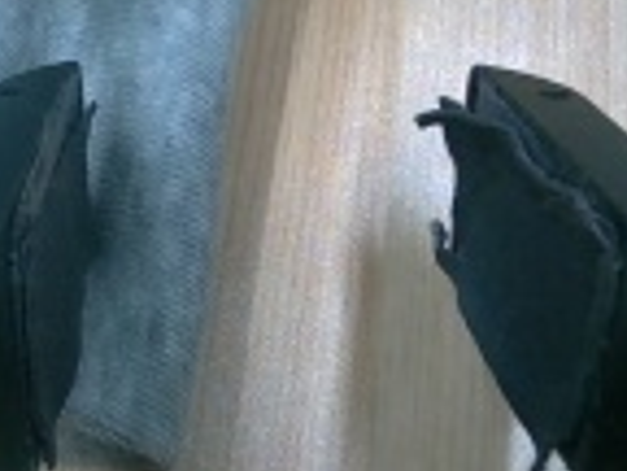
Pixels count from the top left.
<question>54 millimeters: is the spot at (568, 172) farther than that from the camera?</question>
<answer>yes</answer>
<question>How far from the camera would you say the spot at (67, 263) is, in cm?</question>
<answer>7.7 centimeters</answer>
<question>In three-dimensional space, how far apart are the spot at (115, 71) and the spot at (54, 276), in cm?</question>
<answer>3.4 centimeters</answer>
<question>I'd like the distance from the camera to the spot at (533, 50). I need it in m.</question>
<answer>0.127 meters</answer>
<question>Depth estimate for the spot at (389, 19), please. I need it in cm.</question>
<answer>12.6 centimeters</answer>
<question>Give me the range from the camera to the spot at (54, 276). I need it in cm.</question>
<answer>7.2 centimeters</answer>
